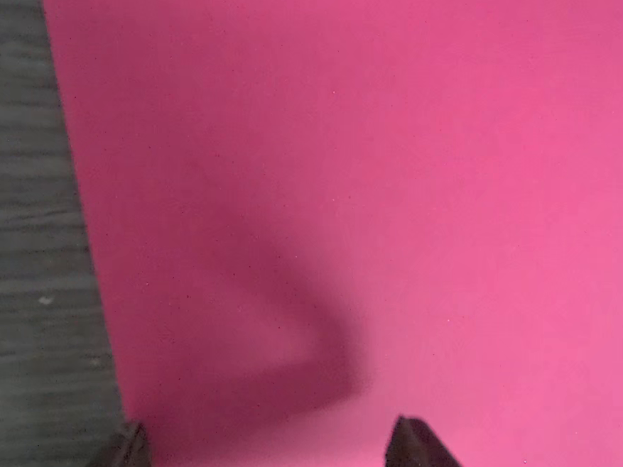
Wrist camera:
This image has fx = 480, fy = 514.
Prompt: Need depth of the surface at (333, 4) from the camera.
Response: 9 cm.

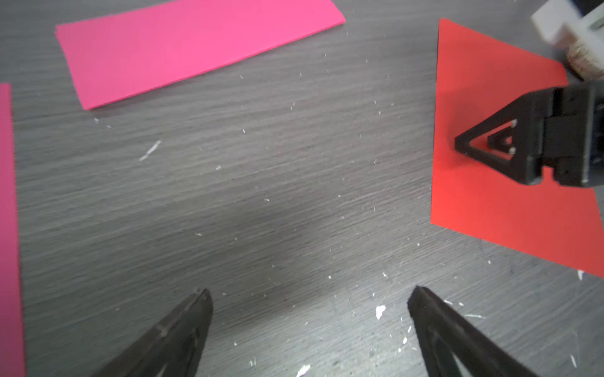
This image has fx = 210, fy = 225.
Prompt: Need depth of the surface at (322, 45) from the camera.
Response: 26 cm.

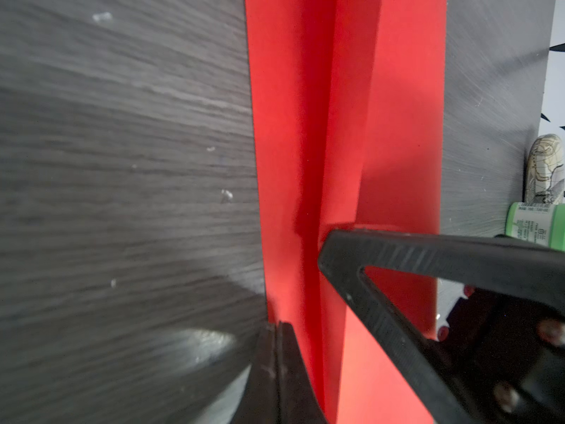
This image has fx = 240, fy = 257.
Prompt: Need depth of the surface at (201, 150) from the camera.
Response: 6 cm.

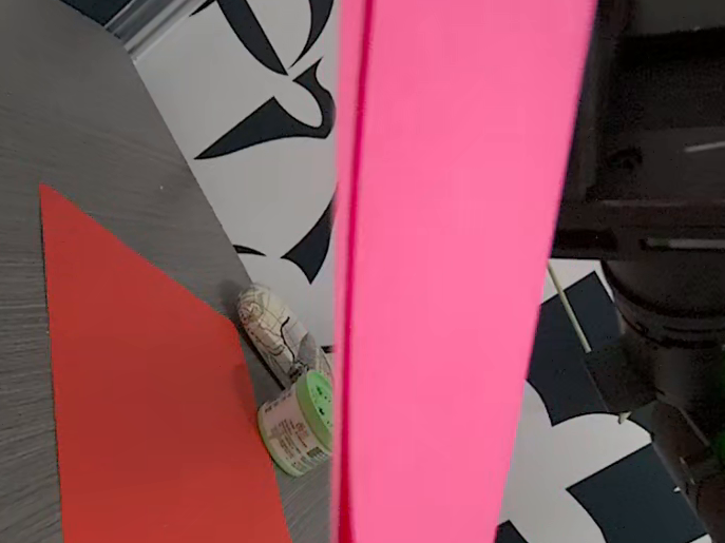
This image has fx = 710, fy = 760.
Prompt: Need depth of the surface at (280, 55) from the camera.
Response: 82 cm.

